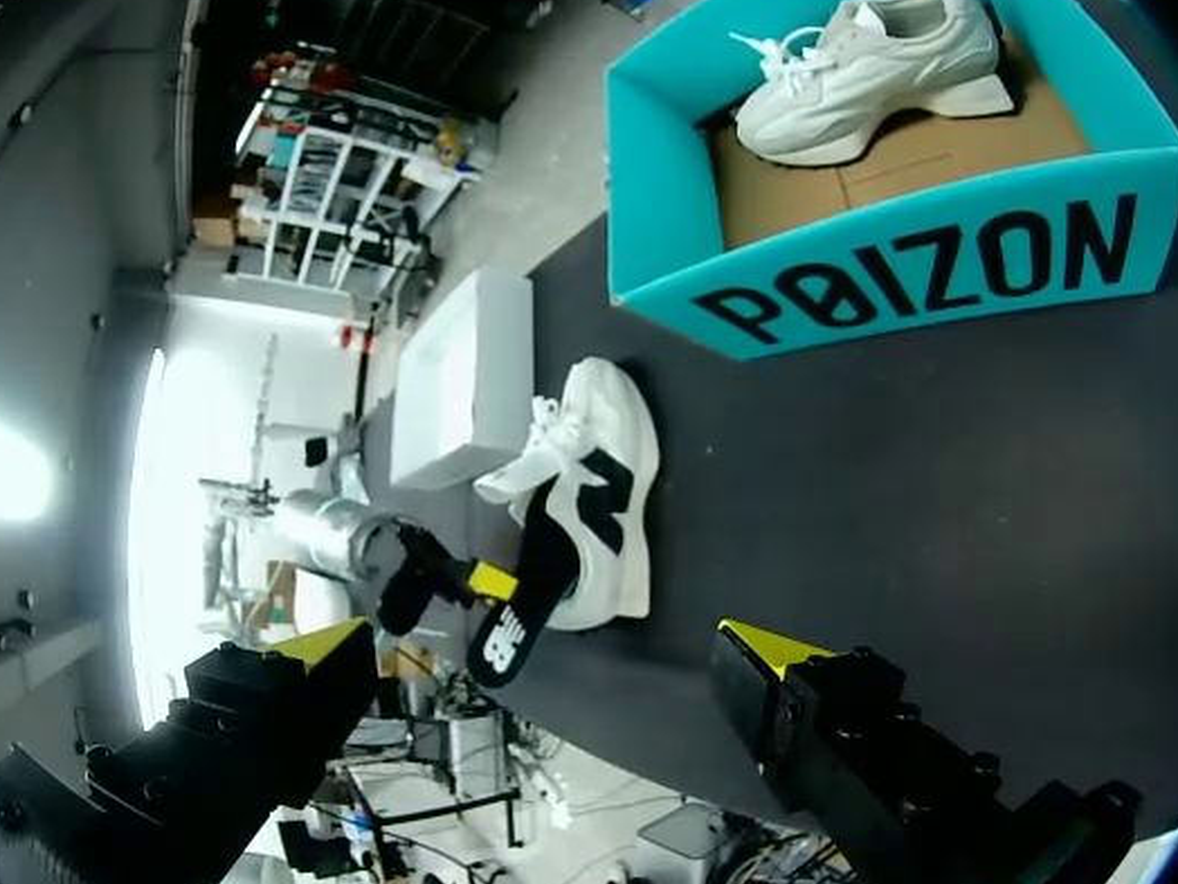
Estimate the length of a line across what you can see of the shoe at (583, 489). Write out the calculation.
Real span ≈ 25.1 cm
Edges: (536, 399), (647, 610)
Apparent span = sqrt((647 - 536)^2 + (610 - 399)^2) = 238 px
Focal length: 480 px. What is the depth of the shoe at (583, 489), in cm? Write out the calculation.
Depth = focal length * real span / apparent span = 480 * 25.1 / 238 = 50.6 cm
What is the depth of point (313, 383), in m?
4.47
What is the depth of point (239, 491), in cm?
154.6
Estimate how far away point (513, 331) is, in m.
0.69
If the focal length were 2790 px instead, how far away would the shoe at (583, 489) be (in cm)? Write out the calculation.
Depth = focal length * real span / apparent span = 2790 * 25.1 / 238 = 294.2 cm
